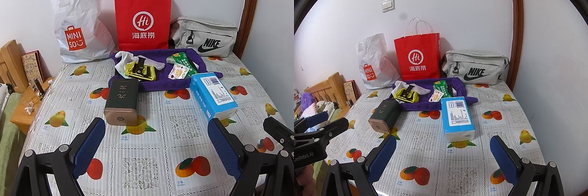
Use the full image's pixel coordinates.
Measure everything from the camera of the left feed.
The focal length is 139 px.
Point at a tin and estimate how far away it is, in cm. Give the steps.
Location: (123, 102)
Edges: (106, 101), (137, 102)
Size in pixels = √((137 − 106)² + (102 − 101)²) = 31 px
Actual size ≈ 7.8 cm
Depth = focal length × actual size ÷ size in pixels = 139 × 7.8 ÷ 31 = 35.0 cm
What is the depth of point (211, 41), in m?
0.601
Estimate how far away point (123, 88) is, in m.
0.368
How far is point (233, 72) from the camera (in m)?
0.569
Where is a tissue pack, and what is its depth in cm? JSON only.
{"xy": [212, 96], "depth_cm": 36.7}
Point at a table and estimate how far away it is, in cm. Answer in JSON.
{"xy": [150, 152], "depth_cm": 29.7}
